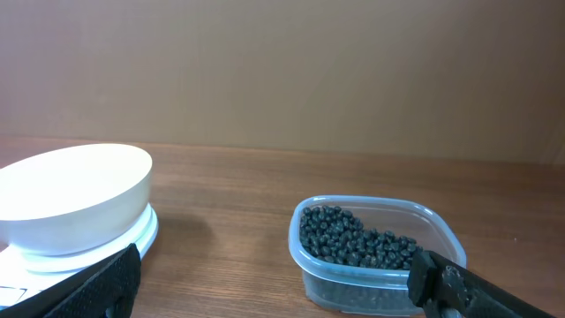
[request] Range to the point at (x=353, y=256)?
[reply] Estimated at 26.9cm.
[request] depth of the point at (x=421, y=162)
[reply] The point at (x=421, y=162) sits about 59.4cm away.
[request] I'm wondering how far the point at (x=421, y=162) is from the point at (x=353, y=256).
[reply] The distance is about 40.5cm.
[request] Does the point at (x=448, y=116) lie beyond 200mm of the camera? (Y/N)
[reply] Y
